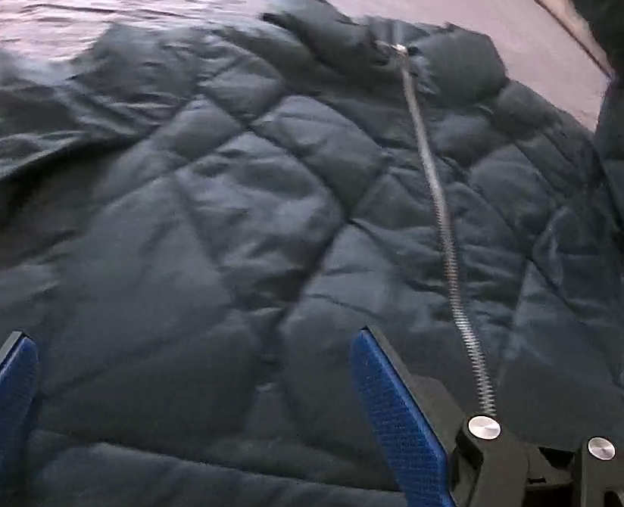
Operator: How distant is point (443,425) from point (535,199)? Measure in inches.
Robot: 12.4 inches
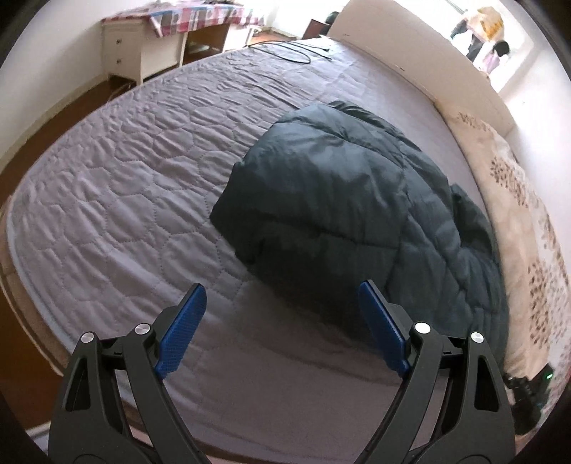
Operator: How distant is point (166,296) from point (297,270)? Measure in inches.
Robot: 4.0 inches
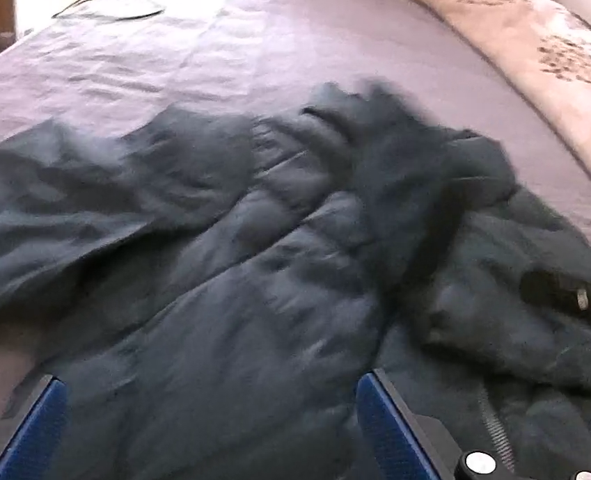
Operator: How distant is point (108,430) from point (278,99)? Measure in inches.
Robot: 18.1 inches
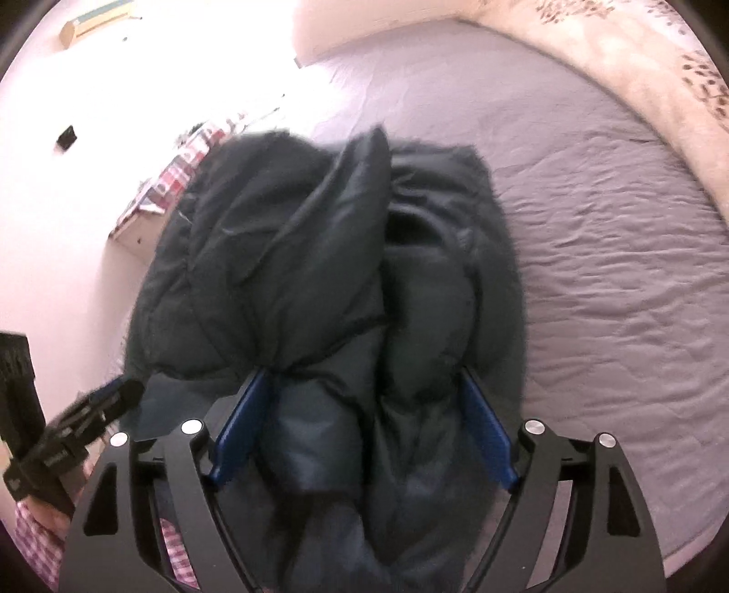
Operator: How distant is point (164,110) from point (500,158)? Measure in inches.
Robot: 98.9 inches
